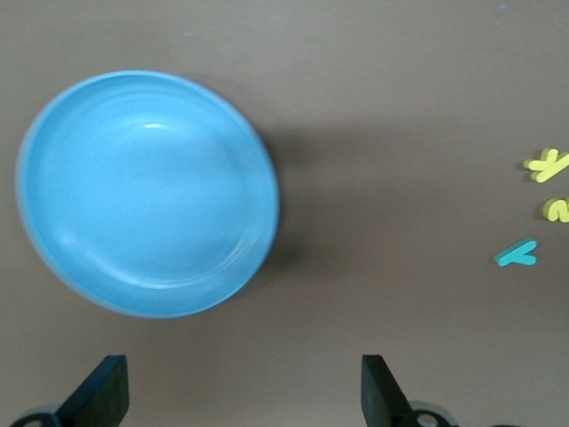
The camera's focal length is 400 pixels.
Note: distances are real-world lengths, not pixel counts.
So how far is the spot at (318, 75) from the spot at (68, 78)? Answer: The spot at (318, 75) and the spot at (68, 78) are 189 mm apart.
What's the distance to the spot at (149, 294) from the camera position? Answer: In camera coordinates, the spot at (149, 294) has a depth of 335 mm.
What's the length of the vector from the spot at (284, 218) to the spot at (149, 294)? Answer: The distance of the spot at (284, 218) from the spot at (149, 294) is about 133 mm.
Quick check: how far is the spot at (315, 36) from the spot at (297, 63)? Answer: Measured in 3D, the distance from the spot at (315, 36) to the spot at (297, 63) is 23 mm.
What's the camera's distance to the spot at (318, 75)? Answer: In camera coordinates, the spot at (318, 75) has a depth of 301 mm.
What's the distance to the spot at (68, 78) from the camera position? Answer: The spot at (68, 78) sits 292 mm from the camera.
